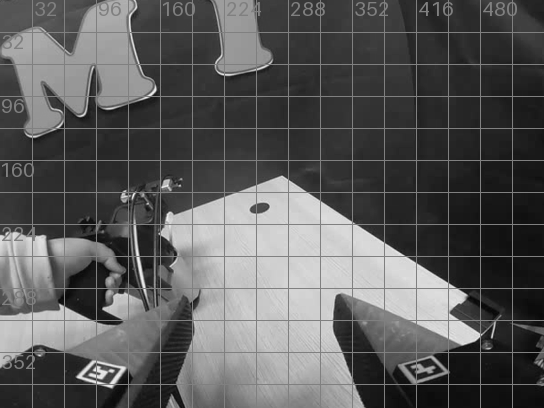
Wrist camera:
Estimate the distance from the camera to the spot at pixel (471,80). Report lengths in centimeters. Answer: 65.9
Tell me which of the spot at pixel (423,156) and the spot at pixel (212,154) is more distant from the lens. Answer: spot at pixel (423,156)
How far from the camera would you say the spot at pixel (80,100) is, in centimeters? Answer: 53.8
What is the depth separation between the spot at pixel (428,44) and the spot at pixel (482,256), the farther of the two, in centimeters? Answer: 19.2
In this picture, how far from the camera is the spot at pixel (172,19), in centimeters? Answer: 53.2
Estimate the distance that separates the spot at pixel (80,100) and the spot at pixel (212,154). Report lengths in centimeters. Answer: 38.8
